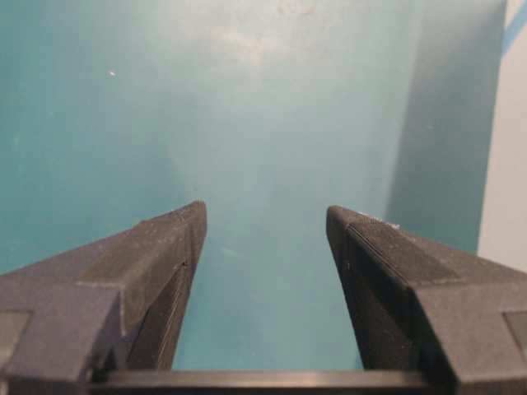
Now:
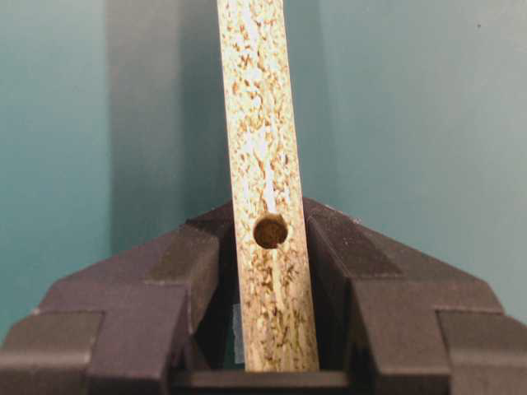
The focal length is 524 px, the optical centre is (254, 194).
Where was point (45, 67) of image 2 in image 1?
[348, 148]
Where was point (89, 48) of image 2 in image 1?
[382, 146]
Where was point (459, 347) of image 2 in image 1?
on the gripper
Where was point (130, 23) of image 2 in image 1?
[416, 139]
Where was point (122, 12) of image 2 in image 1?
[411, 130]
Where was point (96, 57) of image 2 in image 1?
[387, 154]
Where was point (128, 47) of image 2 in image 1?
[411, 155]
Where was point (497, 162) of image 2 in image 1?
out of view
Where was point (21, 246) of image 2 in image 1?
[300, 266]
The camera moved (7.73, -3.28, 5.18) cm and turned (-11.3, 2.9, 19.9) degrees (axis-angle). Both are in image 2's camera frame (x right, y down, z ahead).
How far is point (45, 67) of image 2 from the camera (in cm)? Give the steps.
Same point in image 1: (348, 148)
Lens distortion: small
Without the rotation = (348, 148) rotated by (11.3, -2.9, -19.9) degrees = (285, 17)
Shift in x = 285 − 45 = 240 px
Pixels from centre = 285 − 254 = 31 px
Depth = (focal length × move right − pixels from centre × move ahead) ÷ shift = (524 × 7.73 − 31 × 5.18) ÷ 240 = (4050.52 − 160.58) ÷ 240 = 3889.94 ÷ 240 = 16.2 cm
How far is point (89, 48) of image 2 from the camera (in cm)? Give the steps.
Same point in image 1: (382, 146)
Lens distortion: small
Without the rotation = (382, 146) rotated by (11.3, -2.9, -19.9) degrees = (317, 3)
Shift in x = 317 − 89 = 228 px
Pixels from centre = 317 − 254 = 63 px
Depth = (focal length × move right − pixels from centre × move ahead) ÷ shift = (524 × 7.73 − 63 × 5.18) ÷ 228 = (4050.52 − 326.34) ÷ 228 = 3724.18 ÷ 228 = 16.3 cm
